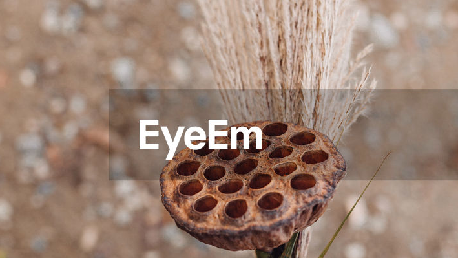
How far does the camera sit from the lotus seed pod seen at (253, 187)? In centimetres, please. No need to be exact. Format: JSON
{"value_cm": 39}
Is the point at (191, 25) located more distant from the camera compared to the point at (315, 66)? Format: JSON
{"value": true}
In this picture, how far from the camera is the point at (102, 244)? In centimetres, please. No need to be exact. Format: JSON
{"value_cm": 81}
